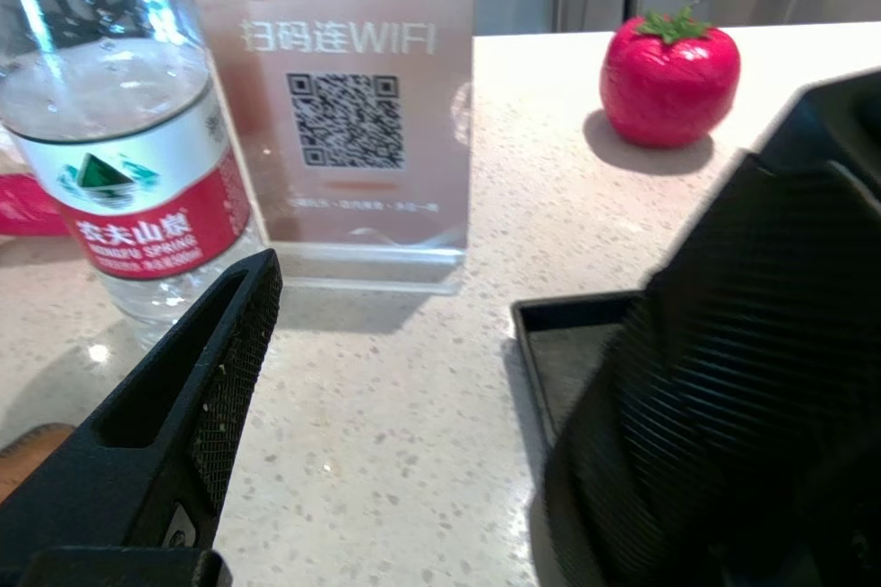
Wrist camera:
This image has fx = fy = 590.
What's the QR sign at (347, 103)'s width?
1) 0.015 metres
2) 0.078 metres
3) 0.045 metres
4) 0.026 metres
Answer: 3) 0.045 metres
